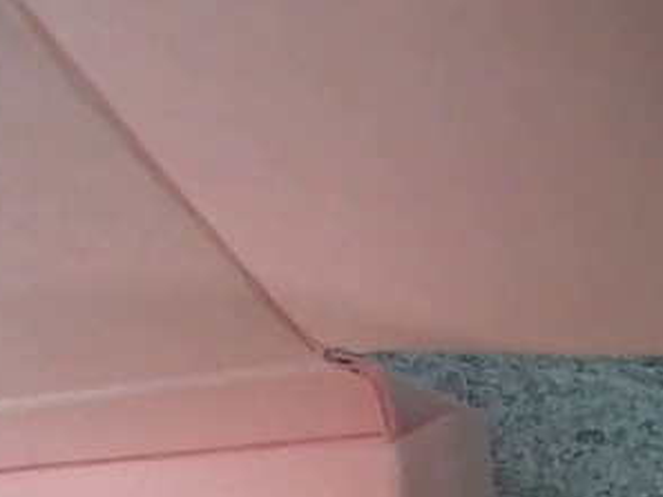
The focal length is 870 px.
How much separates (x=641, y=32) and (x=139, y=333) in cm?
7.9

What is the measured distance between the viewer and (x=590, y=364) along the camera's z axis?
0.104 m

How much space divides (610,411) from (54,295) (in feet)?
0.259

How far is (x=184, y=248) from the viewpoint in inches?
5.06

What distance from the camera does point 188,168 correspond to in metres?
0.128

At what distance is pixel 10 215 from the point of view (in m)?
0.134

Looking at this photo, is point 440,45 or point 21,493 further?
point 21,493

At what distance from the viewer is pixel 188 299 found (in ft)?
0.420

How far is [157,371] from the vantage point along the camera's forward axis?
129 mm

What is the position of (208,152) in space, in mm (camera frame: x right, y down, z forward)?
(-16, -13, 126)

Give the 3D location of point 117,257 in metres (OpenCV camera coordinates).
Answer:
(-0.030, 0.002, 0.130)

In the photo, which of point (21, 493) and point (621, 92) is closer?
point (621, 92)

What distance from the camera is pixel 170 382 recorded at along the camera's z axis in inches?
5.06

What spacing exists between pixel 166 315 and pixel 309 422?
0.083 feet

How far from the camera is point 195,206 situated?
12.8 cm

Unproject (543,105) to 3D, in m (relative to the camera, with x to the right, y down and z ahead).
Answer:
(0.025, -0.017, 0.101)

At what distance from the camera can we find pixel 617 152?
99 mm

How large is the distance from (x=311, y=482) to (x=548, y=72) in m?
0.065

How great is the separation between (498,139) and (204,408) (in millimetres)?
57
